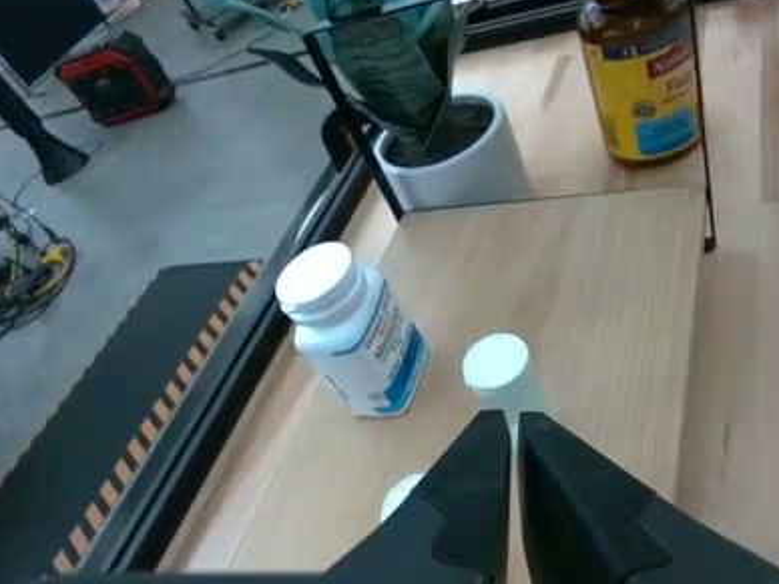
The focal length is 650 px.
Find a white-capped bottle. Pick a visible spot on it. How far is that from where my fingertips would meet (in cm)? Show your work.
Where the fingertips would meet: pixel (514, 439), depth ≈ 11.0 cm
White-capped bottle: pixel (360, 342), depth ≈ 29.8 cm
Forward = object depth - fingertip depth = 29.8 - 11.0 = 18.8 cm
Right of the fingertips ≈ -5.3 cm
Down from the fingertips ≈ -1.1 cm
Straight-line distance = sqrt(forward^2 + right^2 + down^2) = sqrt(18.8^2 + (-5.3)^2 + (-1.1)^2) = 19.6 cm
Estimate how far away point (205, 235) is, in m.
2.490
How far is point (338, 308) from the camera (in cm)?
28.8
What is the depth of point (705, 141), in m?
0.445
